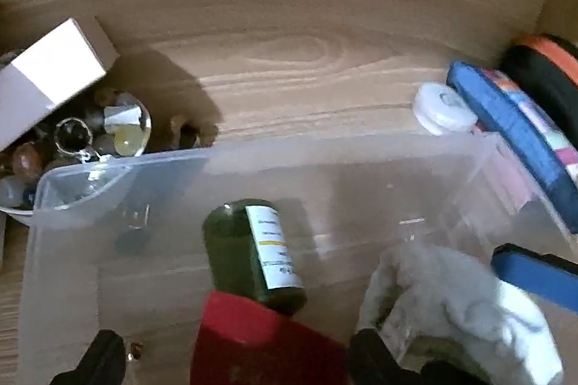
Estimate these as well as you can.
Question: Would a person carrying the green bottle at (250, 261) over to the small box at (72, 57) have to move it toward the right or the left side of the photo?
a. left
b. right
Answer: a.

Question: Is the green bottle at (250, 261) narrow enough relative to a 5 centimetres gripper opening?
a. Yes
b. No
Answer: a.

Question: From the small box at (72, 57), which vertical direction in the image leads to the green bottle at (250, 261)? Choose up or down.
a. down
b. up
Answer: a.

